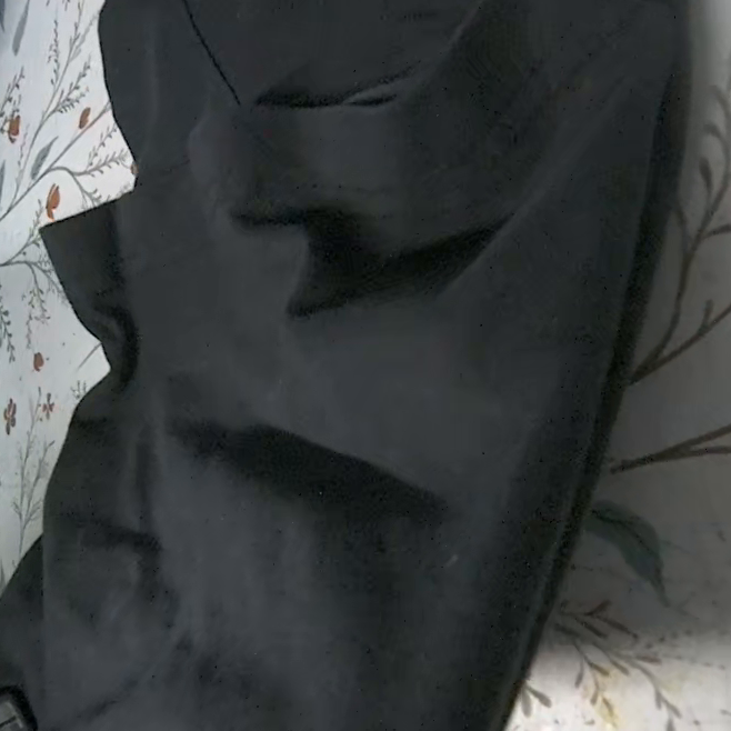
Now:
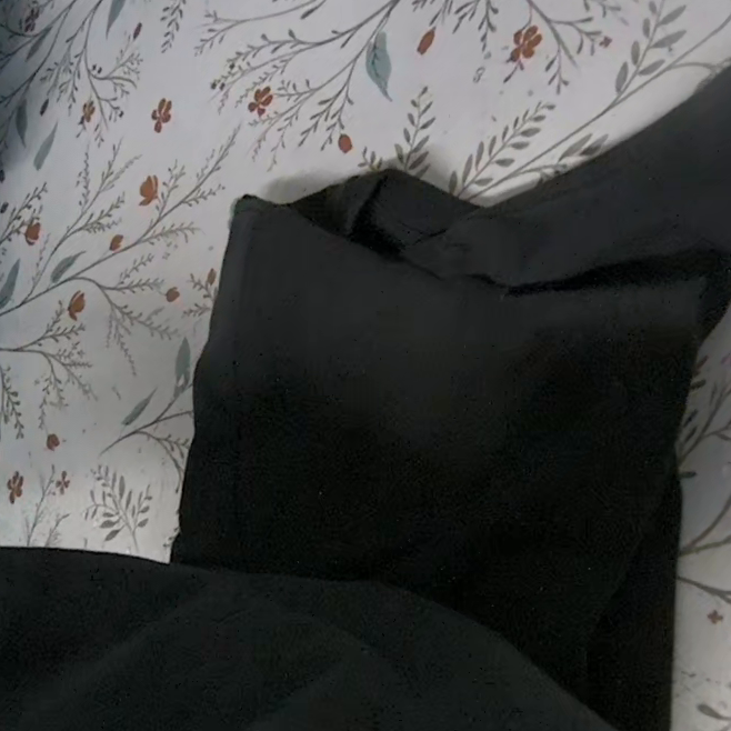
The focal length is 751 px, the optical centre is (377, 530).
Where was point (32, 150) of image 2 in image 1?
[11, 34]
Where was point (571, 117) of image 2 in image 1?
out of view
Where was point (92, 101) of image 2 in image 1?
out of view
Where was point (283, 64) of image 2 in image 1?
out of view
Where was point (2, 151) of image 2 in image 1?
out of view
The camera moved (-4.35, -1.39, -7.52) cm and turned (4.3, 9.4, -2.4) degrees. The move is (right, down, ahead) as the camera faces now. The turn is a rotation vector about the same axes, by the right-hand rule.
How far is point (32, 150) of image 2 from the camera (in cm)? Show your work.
Match in image 1: (11, 34)
Lens distortion: small, but non-square pixels can throw off triangulation
Depth ≈ 47.1 cm
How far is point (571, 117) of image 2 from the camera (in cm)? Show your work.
Match in image 1: out of view, so can't triangulate
Depth ≈ 27.4 cm
